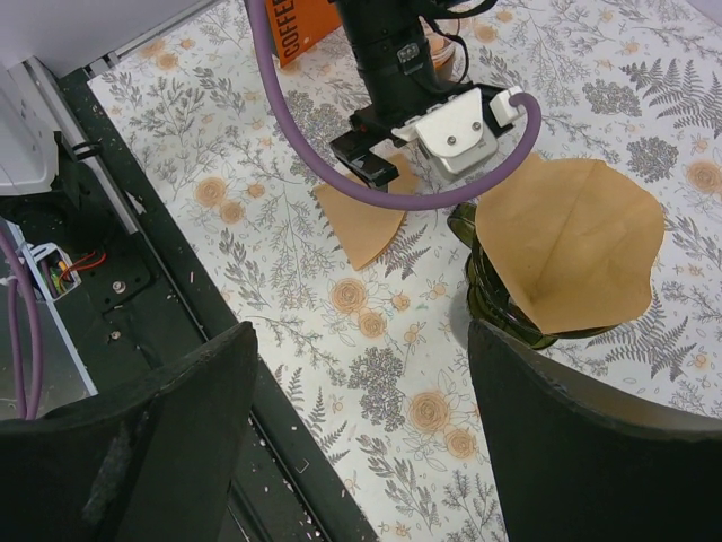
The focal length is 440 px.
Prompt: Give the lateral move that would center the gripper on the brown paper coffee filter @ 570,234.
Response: right: 0.128 m

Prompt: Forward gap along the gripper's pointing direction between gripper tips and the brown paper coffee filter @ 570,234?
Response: 0.111 m

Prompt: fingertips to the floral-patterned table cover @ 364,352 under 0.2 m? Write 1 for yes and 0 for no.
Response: 0

